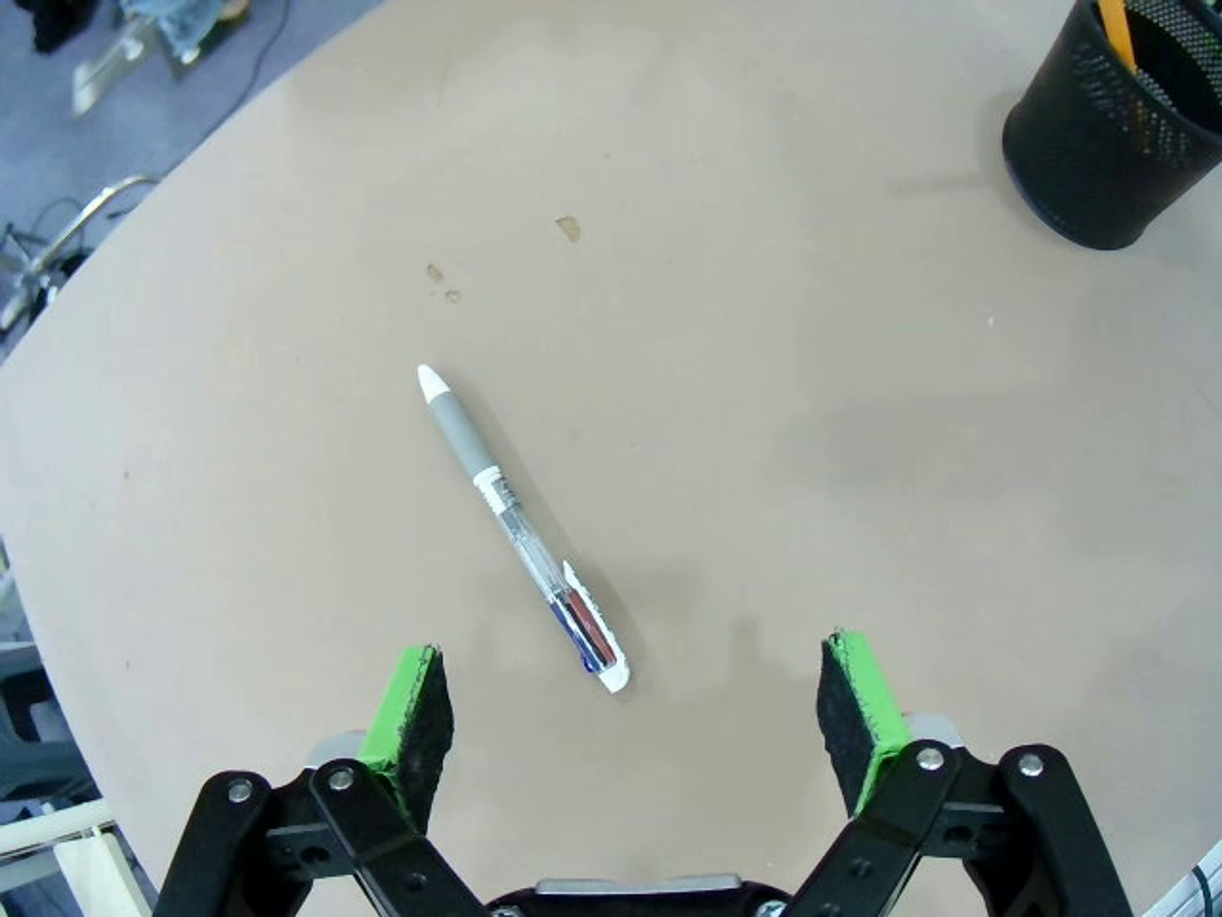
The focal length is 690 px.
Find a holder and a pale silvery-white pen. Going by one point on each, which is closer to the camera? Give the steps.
Holder: pixel (1119, 123), depth ≈ 16.3 cm
Pale silvery-white pen: pixel (522, 539), depth ≈ 24.4 cm
Depths: 16.3 < 24.4
Answer: holder
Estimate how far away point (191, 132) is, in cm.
137.2
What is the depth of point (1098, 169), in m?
0.190
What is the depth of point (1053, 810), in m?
0.077
